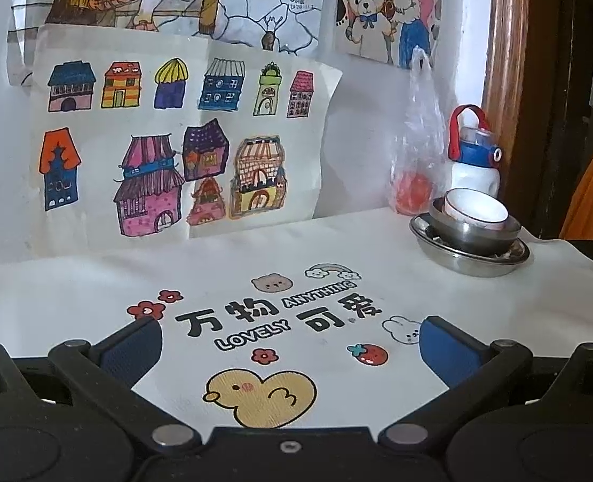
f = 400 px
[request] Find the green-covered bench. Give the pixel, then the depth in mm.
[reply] I don't see any green-covered bench in this image.
[request] Point to a white tablecloth.
[reply] 73,299
